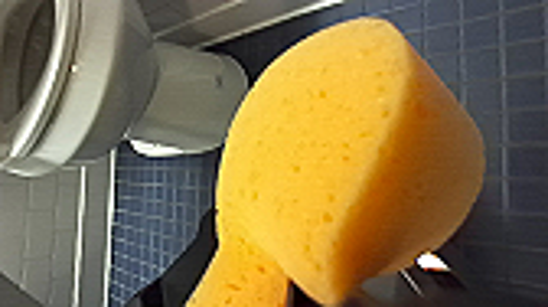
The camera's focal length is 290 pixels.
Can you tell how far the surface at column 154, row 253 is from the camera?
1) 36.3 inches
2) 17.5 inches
1
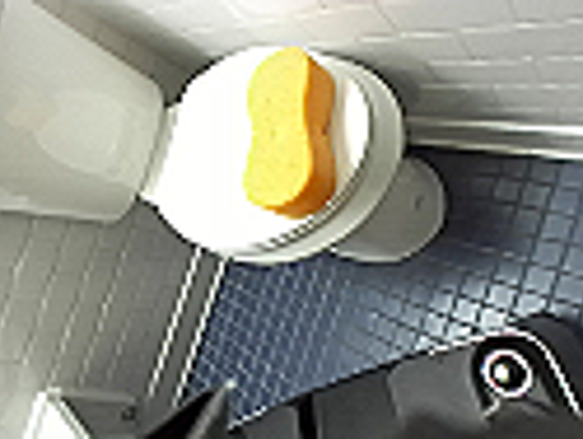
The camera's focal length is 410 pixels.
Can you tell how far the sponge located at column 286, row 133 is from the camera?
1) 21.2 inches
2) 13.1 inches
1
